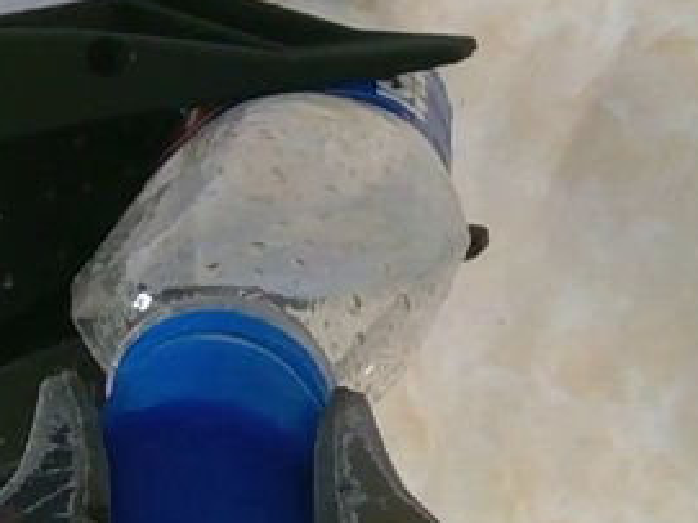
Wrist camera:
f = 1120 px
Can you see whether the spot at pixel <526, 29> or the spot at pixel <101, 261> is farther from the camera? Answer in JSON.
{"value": "spot at pixel <526, 29>"}

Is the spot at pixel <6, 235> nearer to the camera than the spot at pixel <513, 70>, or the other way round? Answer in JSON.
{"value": "spot at pixel <6, 235>"}

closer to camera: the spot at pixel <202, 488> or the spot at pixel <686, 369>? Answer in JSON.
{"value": "spot at pixel <202, 488>"}

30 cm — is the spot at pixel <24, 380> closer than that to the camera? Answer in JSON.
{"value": true}

